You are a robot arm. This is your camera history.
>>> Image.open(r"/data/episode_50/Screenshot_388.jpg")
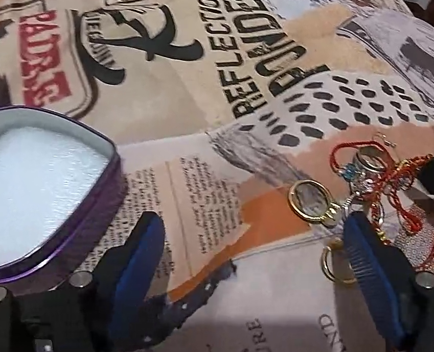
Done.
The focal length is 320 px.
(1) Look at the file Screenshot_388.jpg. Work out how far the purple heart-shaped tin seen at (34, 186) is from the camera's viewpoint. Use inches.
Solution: 5.6 inches
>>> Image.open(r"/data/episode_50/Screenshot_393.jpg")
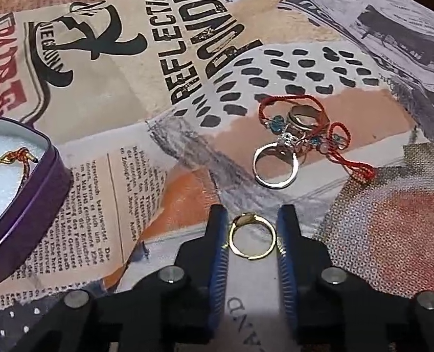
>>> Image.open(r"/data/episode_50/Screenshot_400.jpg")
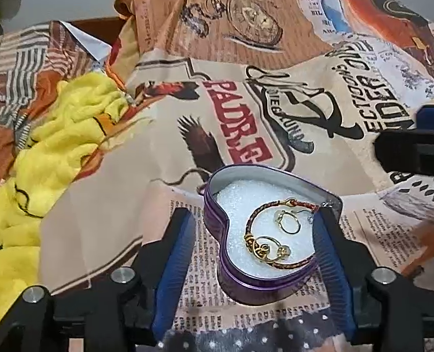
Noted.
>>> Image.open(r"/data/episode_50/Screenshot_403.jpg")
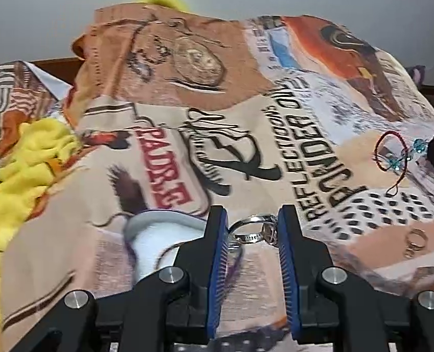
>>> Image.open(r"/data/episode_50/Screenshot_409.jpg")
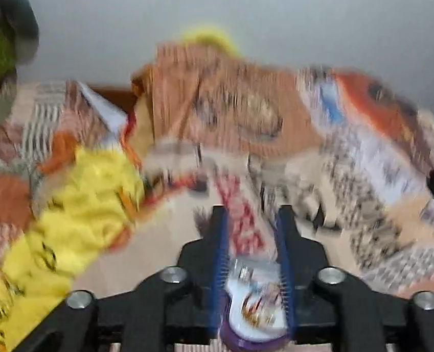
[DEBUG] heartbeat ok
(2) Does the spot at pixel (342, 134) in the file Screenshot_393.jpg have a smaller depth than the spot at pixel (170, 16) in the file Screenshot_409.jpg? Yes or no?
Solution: Yes
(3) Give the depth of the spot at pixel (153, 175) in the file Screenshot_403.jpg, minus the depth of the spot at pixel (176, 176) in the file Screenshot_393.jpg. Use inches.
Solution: 8.0 inches
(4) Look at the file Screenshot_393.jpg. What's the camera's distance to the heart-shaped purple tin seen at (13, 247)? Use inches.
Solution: 5.4 inches
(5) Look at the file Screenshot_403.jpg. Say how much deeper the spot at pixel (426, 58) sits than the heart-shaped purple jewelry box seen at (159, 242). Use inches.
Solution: 55.1 inches
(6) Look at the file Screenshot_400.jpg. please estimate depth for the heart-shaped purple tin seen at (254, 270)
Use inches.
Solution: 7.6 inches
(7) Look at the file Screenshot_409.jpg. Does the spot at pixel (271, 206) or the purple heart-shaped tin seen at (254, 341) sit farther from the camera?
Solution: The spot at pixel (271, 206)
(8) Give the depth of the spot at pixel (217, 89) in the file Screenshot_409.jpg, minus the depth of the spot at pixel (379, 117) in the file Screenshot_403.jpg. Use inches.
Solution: 6.8 inches
